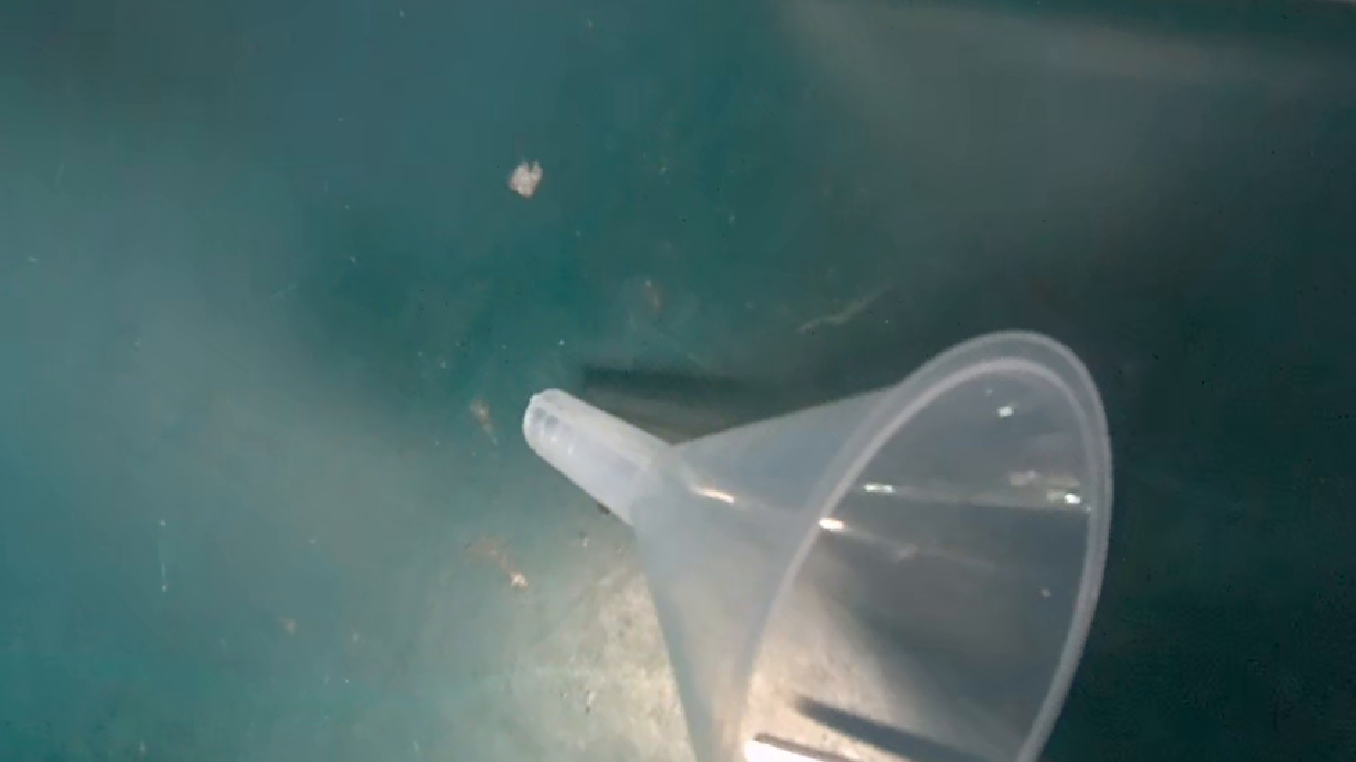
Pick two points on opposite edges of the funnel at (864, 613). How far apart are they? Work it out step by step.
True size ≈ 6.3 cm
Edges: (679, 688), (1108, 515)
Apparent size = √((1108 − 679)² + (688 − 515)²) = 463 px
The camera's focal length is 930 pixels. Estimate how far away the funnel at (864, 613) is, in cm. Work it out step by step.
Depth = focal length × true size / apparent size = 930 × 6.3 / 463 = 12.7 cm
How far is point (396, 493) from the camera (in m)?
0.17
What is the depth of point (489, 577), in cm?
15.9
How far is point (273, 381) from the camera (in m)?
0.19
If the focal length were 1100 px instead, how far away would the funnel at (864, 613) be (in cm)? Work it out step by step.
Depth = focal length × true size / apparent size = 1100 × 6.3 / 463 = 15.0 cm
